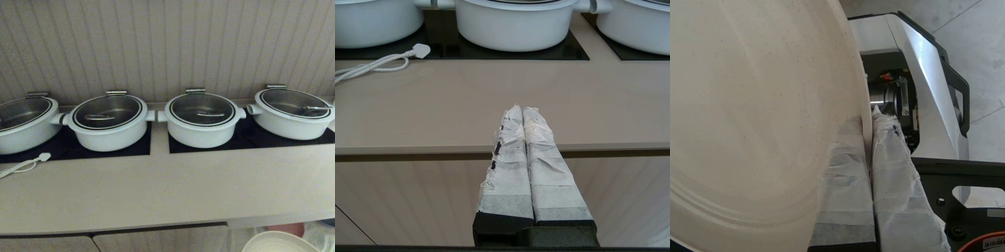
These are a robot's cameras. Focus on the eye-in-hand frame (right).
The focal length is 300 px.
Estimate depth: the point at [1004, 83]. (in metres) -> About 0.989 metres.
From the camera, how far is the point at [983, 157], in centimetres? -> About 109.3 centimetres.
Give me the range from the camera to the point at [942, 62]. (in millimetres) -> About 824 millimetres.
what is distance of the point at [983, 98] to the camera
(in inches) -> About 40.6 inches.
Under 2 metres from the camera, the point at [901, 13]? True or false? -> True.
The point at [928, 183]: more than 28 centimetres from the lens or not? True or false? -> False.
